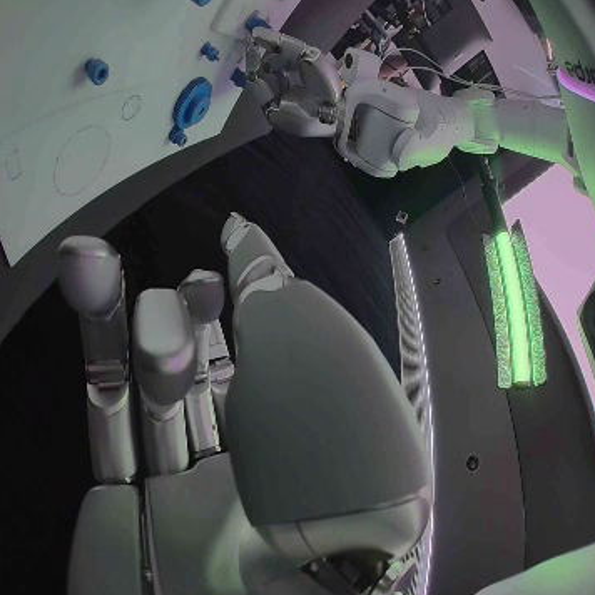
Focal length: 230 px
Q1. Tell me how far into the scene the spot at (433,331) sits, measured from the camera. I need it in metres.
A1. The camera is 1.650m from the spot at (433,331).

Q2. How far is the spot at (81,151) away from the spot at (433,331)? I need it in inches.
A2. About 79.5in apart.

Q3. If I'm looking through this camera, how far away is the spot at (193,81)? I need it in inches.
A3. It's about 7.9in away.

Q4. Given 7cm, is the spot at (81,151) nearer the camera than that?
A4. No

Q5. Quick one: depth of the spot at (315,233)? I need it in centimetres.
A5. Somewhere near 148.7cm.

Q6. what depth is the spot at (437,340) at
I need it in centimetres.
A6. Around 159.0cm.

